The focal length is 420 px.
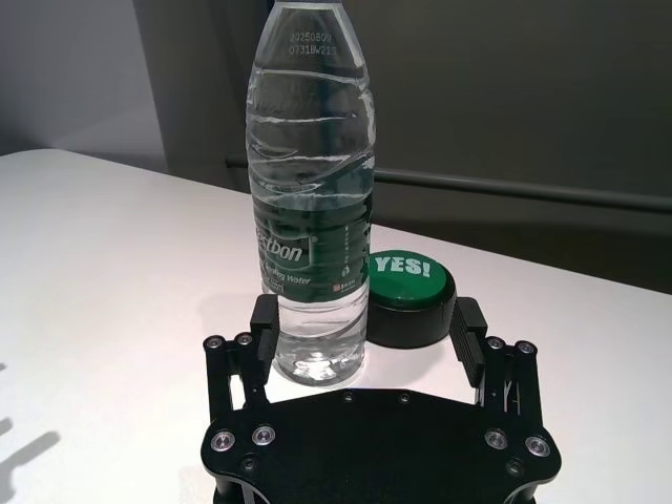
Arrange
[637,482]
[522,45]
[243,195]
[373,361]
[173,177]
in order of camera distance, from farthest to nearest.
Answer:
[522,45]
[173,177]
[243,195]
[373,361]
[637,482]

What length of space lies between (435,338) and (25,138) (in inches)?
28.78

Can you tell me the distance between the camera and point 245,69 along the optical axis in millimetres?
749

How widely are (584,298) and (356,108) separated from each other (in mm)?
272

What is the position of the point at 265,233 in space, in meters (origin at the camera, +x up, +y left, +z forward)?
(0.011, 0.035, 0.199)

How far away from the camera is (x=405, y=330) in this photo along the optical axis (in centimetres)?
27.8

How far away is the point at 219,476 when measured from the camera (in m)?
0.10

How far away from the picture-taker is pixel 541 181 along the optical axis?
773mm

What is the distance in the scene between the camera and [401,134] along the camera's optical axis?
823 millimetres

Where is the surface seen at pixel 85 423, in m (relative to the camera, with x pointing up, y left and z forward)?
(-0.094, 0.142, 0.230)

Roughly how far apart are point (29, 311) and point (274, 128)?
27.7 centimetres

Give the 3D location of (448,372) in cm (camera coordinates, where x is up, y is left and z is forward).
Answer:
(-7.5, -7.1, 26.7)

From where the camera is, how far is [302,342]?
23.2cm

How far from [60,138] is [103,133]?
0.09 meters

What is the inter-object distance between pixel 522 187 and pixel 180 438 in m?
0.56

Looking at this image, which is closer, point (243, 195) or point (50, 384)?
point (50, 384)

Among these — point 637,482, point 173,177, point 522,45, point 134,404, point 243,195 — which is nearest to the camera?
point 637,482

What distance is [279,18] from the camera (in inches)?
5.66

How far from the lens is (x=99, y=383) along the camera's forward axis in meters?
0.26

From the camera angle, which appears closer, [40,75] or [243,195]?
[243,195]

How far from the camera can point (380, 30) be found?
2.419ft

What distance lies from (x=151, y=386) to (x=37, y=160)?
53.0 cm

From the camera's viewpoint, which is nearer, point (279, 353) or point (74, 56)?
point (279, 353)
